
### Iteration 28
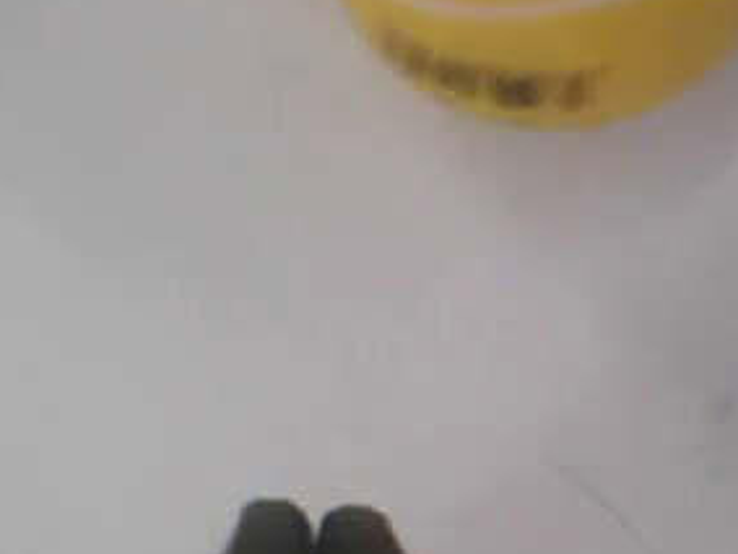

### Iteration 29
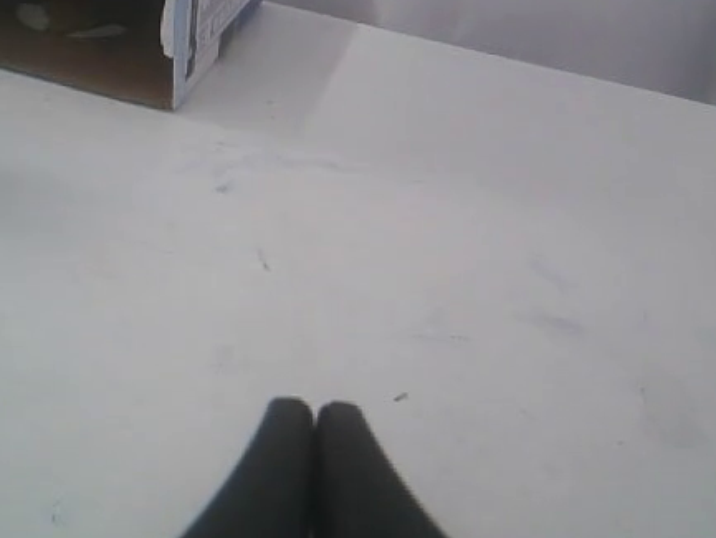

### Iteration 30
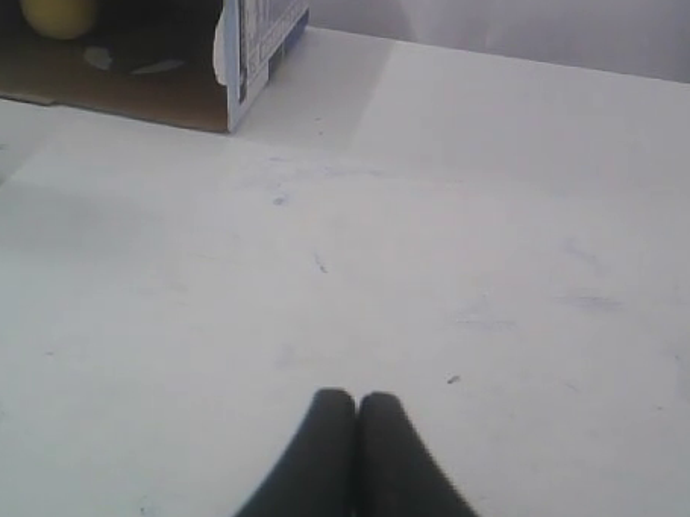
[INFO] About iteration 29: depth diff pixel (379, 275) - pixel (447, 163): -4.3 inches
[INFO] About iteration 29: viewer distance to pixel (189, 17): 19.6 inches
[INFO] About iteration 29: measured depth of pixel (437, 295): 16.8 inches
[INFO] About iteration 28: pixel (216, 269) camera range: 7.7 inches
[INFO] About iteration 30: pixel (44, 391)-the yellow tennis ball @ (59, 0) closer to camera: pixel (44, 391)
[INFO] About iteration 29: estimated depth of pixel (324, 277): 16.5 inches
